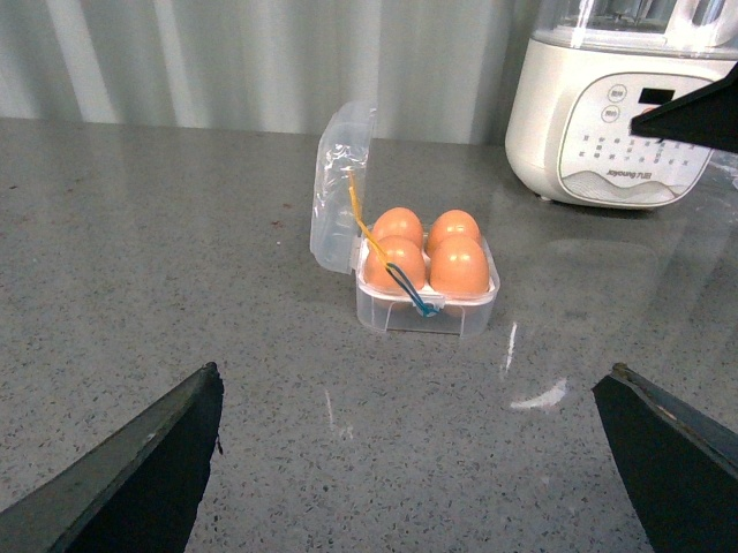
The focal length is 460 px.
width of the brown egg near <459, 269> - 3.8 centimetres.
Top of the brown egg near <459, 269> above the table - 5.8 centimetres.
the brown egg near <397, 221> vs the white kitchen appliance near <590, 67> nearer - The brown egg.
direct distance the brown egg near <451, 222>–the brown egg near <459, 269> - 5.1 centimetres.
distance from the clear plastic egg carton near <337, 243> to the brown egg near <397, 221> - 6.3 centimetres.
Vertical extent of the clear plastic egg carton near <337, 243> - 13.6 centimetres.
